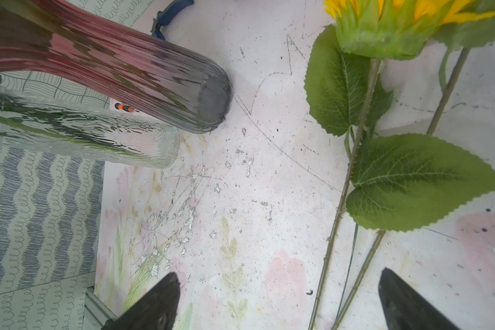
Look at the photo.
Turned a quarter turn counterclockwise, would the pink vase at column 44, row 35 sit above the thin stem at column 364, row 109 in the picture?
no
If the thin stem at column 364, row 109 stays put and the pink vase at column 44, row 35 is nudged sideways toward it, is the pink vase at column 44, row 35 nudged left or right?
right
